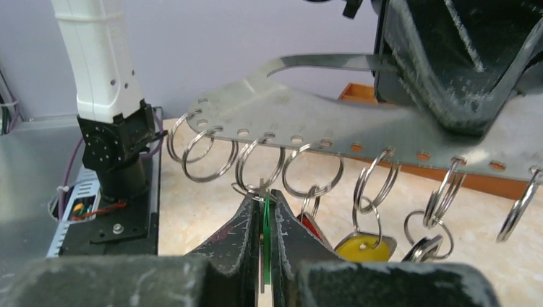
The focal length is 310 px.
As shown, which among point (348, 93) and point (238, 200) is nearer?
point (238, 200)

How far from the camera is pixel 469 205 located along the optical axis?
480mm

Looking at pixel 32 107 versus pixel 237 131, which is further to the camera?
pixel 32 107

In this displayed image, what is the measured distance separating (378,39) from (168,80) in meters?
0.62

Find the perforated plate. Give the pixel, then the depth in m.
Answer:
(317,120), 0.116 m

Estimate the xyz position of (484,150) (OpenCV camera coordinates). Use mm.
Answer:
(67, -1, 97)

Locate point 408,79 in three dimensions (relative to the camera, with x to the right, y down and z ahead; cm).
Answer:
(6.1, -3.3, 13.8)

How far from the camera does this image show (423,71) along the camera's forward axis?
0.12 m

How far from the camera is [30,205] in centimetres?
46.1

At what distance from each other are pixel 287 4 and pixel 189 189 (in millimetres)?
454

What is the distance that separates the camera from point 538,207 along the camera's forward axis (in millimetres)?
479

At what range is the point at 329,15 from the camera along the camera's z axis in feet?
2.35

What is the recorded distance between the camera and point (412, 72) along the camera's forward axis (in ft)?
0.43

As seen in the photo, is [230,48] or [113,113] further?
[230,48]

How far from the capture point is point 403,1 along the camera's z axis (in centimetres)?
14.2

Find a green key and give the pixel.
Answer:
(265, 228)

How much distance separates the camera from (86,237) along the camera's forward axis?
410mm

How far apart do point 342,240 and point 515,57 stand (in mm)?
323

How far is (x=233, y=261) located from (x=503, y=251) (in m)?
0.47
